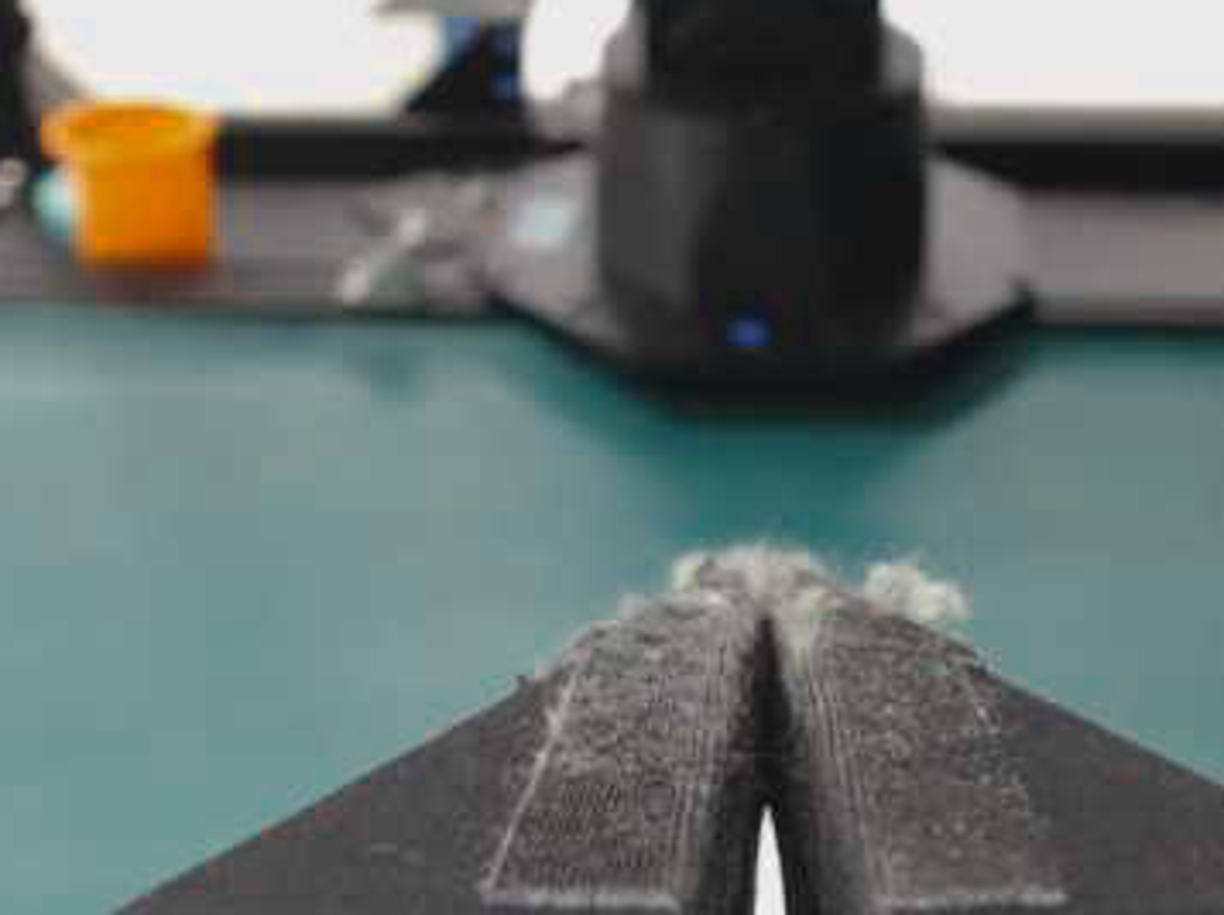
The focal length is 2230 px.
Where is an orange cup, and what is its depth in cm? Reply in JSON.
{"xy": [142, 159], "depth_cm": 84.3}
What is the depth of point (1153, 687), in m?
0.635
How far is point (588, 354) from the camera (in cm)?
80.6
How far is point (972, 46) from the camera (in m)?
1.104
